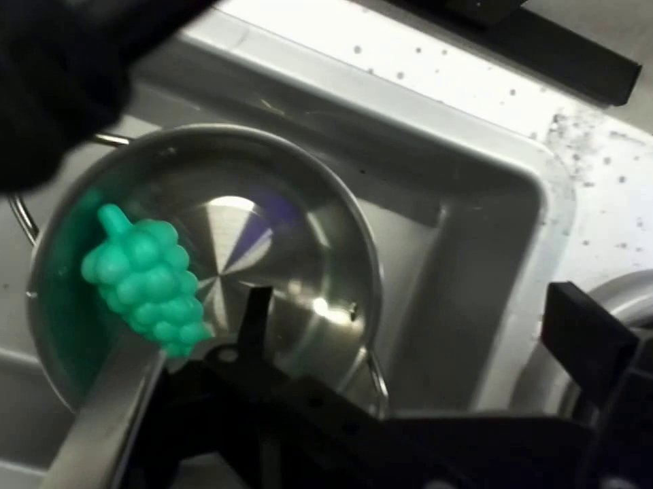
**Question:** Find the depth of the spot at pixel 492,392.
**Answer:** 190 mm, roughly.

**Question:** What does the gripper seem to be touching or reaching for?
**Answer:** It seems to be at the green toy grapes.

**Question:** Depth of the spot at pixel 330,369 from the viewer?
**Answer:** About 193 mm from the camera.

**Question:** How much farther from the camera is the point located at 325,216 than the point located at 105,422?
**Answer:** That's about 99 mm.

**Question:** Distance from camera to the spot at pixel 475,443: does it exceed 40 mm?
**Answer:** Yes.

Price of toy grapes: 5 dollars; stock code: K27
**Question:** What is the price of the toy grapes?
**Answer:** 5 dollars

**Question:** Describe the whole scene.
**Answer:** A shiny metal pot with wire handles sits in a grey sink, with a green toy bunch of grapes inside it. Black gripper parts reach in from the bottom of the view, and a speckled white surface runs along the sink's edge. More black parts show at the top corners and on the right.

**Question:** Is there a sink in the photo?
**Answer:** Yes, there is.

